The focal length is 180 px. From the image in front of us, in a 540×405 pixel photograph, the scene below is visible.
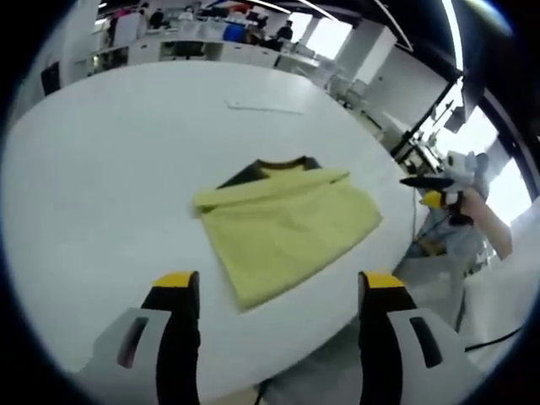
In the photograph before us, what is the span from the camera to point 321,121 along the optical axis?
0.63 m

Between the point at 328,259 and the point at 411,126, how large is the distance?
5.06 meters

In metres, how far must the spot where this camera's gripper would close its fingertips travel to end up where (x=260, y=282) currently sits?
0.11

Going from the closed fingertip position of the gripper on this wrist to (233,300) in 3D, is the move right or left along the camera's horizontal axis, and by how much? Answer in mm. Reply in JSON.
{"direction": "left", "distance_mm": 53}

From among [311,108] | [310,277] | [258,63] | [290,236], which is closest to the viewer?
[310,277]

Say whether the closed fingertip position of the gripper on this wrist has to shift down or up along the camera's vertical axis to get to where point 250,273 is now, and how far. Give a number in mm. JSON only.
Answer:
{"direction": "down", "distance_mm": 49}

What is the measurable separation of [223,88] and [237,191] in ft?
1.55

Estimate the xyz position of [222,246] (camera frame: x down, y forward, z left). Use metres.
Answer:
(0.066, 0.230, 0.075)

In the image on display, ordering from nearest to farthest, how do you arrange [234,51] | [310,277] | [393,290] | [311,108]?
1. [393,290]
2. [310,277]
3. [311,108]
4. [234,51]

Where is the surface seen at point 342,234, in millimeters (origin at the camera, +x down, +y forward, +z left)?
(70, 322, -124)

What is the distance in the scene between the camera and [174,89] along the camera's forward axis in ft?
1.43

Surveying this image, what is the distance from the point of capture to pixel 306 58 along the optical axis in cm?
279.5

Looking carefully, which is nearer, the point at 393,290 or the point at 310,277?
the point at 393,290

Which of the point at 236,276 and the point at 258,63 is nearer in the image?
the point at 236,276

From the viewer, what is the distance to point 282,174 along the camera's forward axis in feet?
1.16

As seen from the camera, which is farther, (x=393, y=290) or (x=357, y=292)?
(x=357, y=292)

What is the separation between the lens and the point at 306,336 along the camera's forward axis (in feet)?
0.63

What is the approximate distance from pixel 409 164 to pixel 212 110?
8.709ft

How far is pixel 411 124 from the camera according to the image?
3.42m

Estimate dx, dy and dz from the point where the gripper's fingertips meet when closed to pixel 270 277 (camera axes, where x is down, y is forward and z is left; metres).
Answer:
(0.057, 0.104, 0.007)

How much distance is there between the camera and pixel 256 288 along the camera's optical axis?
21.1 cm

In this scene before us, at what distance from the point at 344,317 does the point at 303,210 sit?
0.666 feet

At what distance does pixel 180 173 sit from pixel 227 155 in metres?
0.10

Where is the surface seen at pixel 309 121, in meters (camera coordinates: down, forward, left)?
(-0.272, 0.584, -0.112)

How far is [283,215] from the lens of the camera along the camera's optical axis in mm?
297

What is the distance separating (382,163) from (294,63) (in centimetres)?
329.9

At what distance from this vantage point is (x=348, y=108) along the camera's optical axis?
3462 millimetres
